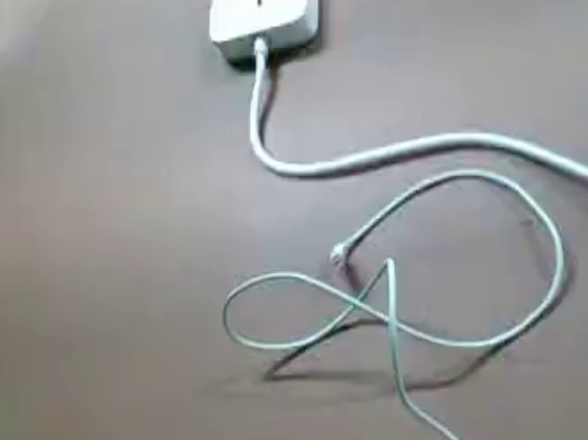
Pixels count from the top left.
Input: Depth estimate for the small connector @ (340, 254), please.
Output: 45.5 centimeters
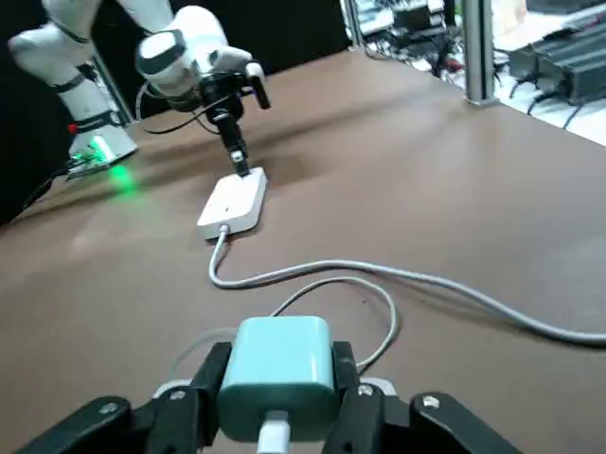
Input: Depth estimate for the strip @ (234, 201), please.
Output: 58.3 centimeters
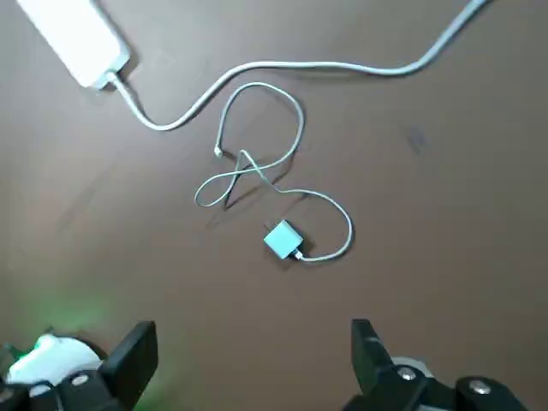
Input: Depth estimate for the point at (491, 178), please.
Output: 43.4 centimeters
